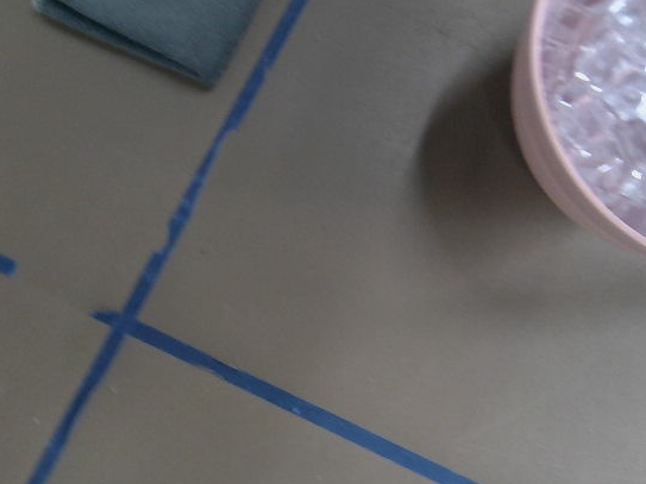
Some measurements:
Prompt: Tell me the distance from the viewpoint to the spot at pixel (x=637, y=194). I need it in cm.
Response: 27.8 centimetres

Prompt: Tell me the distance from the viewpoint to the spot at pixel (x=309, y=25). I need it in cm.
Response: 34.0 centimetres

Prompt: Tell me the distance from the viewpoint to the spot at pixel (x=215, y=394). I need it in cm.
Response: 31.3 centimetres

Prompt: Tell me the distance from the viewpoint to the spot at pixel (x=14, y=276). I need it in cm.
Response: 31.4 centimetres

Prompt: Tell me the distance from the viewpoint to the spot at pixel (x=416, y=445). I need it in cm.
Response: 31.7 centimetres

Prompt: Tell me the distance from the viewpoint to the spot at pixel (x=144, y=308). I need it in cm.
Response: 31.6 centimetres

